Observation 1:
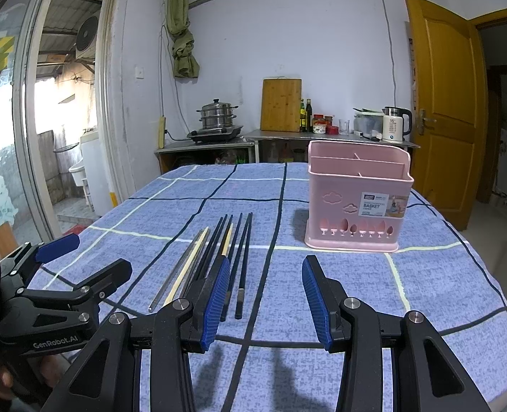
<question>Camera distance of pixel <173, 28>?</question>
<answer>Depth: 1.263 m.</answer>
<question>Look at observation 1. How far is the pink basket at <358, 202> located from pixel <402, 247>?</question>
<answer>About 0.109 m.</answer>
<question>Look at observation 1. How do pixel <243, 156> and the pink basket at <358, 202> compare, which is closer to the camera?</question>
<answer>The pink basket at <358, 202> is closer.</answer>
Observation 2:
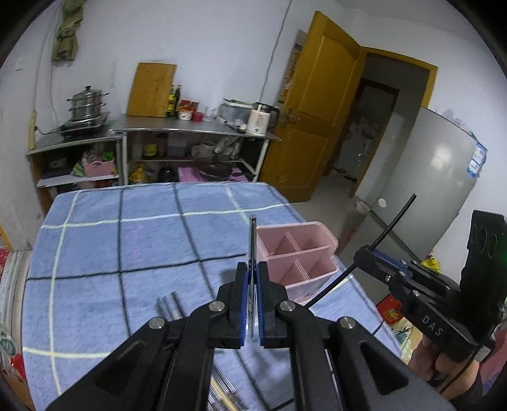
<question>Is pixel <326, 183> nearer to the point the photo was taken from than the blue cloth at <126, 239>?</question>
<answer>no</answer>
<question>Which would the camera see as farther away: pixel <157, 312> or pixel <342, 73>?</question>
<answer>It's pixel <342, 73>.</answer>
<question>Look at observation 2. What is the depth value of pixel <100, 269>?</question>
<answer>Depth: 0.283 m.</answer>
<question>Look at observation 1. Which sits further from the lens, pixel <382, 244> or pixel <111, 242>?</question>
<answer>Probably pixel <111, 242>.</answer>
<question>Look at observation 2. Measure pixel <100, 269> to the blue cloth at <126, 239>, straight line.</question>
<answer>approx 0.094 m</answer>
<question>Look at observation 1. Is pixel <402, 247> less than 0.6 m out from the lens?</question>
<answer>yes</answer>
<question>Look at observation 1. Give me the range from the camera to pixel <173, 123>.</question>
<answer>Pixel <173, 123> sits about 1.629 m away.</answer>
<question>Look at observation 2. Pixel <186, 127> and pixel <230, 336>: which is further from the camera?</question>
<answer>Pixel <186, 127>, I'd say.</answer>
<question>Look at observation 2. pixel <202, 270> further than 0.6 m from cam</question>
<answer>no</answer>
